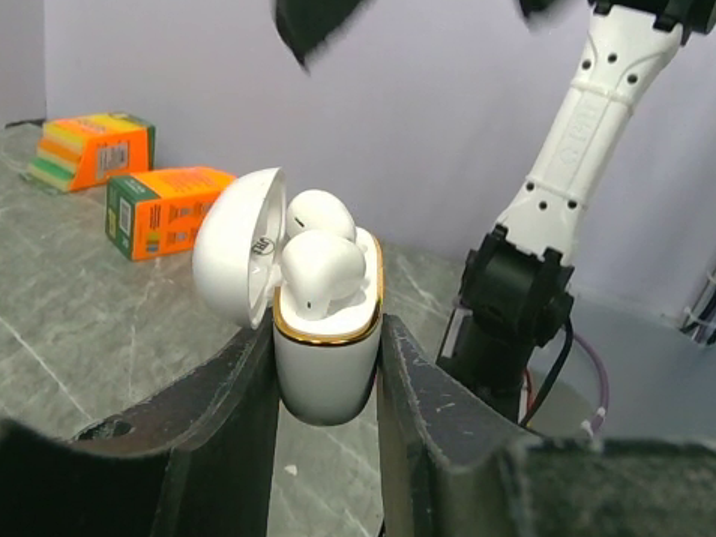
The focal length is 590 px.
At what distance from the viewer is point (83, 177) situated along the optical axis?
2.410 ft

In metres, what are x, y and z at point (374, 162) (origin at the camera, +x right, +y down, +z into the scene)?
(0.023, -0.146, 0.806)

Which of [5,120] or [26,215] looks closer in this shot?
[26,215]

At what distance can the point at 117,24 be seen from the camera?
84.1 centimetres

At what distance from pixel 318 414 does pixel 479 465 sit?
0.088 meters

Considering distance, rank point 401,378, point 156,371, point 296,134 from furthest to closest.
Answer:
point 296,134 → point 156,371 → point 401,378

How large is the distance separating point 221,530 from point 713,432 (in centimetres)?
62.2

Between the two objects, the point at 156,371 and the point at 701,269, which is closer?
the point at 156,371

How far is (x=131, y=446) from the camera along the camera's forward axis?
0.068 meters

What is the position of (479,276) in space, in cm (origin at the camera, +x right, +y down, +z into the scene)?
(9.9, 0.7, 48.0)

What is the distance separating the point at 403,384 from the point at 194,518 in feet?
0.136

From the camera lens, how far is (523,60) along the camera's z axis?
69.7cm

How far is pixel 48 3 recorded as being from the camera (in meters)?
0.861

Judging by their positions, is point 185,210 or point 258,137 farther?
point 258,137

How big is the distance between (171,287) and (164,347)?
0.325 feet

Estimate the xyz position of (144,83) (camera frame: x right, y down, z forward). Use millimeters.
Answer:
(-318, -277, 866)

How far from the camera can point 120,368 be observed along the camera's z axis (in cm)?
47.7

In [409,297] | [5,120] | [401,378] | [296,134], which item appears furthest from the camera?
[5,120]

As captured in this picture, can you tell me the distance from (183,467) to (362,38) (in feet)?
2.462

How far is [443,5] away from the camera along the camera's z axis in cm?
69.9

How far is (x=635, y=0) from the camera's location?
41.8 cm

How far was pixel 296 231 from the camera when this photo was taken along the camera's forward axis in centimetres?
13.1

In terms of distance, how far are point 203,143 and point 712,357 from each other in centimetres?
74.1
